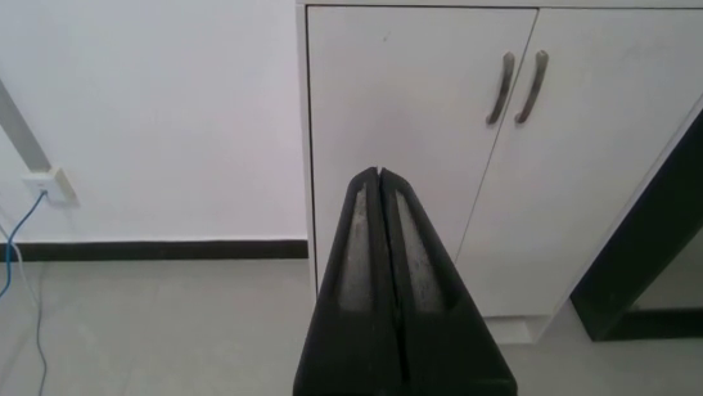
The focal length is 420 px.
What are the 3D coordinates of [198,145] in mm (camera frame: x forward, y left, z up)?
(975, 356, 121)

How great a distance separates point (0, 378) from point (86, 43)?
2.722 ft

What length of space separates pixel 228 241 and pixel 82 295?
0.42 meters

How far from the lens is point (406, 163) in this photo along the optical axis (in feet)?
2.11

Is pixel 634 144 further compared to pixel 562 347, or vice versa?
pixel 562 347

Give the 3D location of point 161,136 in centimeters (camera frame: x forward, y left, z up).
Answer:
(95.1, 43.3, 13.9)

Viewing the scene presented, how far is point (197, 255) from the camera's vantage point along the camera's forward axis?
122.1 centimetres

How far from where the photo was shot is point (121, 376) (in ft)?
3.31

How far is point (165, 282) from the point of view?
1182 millimetres

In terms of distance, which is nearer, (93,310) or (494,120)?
(494,120)

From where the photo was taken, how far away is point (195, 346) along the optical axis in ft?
3.51

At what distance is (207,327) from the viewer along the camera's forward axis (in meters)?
1.10

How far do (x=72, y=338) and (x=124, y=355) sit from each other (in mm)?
151

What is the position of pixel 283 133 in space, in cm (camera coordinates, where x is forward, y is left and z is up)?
(96.3, 15.6, 14.8)

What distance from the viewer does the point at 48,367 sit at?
3.329 feet

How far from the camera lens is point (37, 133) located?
0.92m

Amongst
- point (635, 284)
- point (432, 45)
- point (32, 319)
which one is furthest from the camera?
point (32, 319)

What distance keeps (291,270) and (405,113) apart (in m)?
0.77

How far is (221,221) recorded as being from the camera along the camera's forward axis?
1.16 metres

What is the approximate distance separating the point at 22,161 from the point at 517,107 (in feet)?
3.51

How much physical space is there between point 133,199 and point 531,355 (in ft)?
3.65

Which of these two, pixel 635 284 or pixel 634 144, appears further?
pixel 635 284

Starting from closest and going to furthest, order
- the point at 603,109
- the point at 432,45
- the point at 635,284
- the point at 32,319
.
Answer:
the point at 432,45
the point at 603,109
the point at 635,284
the point at 32,319
